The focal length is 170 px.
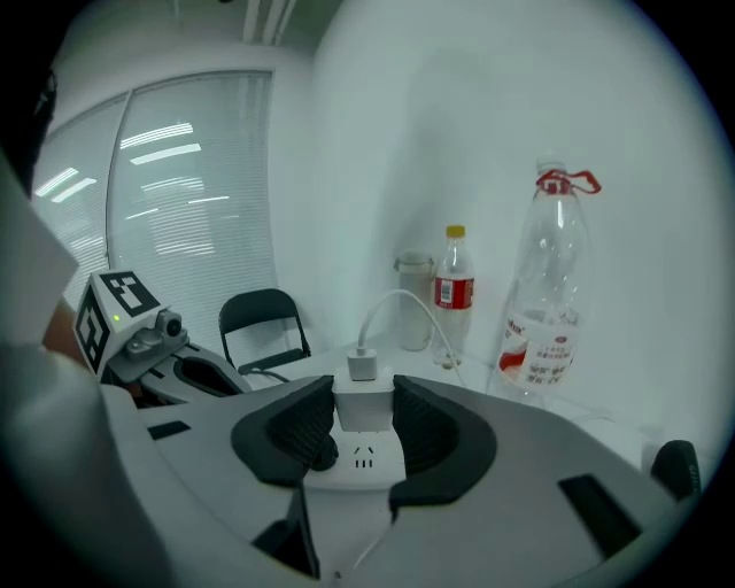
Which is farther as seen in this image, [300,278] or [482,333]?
[300,278]

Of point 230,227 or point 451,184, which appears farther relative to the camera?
point 230,227

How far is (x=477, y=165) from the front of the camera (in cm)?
21.4

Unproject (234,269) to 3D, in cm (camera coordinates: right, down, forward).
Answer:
(-78.6, -13.4, 87.8)

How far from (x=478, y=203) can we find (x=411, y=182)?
0.144m

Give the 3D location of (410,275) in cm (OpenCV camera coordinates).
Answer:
(8.0, -3.1, 31.6)

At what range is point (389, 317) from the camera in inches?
19.74

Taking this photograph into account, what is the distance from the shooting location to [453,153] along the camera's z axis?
23.5 centimetres

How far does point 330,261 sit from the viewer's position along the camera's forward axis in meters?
0.752

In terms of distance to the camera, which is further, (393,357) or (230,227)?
(230,227)

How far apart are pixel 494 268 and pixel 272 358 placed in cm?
116.8

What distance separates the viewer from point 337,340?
854 mm

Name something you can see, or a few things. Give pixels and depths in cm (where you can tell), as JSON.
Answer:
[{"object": "red label", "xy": [454, 292], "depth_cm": 24.5}, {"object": "tall clear plastic bottle", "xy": [542, 300]}, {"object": "small white cube charger", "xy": [365, 408], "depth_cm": 9.3}, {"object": "thin white cable", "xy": [397, 292]}, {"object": "white plastic power strip", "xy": [363, 462]}]

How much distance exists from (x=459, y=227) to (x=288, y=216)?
3.376ft

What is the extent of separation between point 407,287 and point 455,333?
0.121 m

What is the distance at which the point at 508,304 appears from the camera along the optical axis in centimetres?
23.6

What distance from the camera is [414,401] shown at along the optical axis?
0.076 metres

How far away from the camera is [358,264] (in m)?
0.546
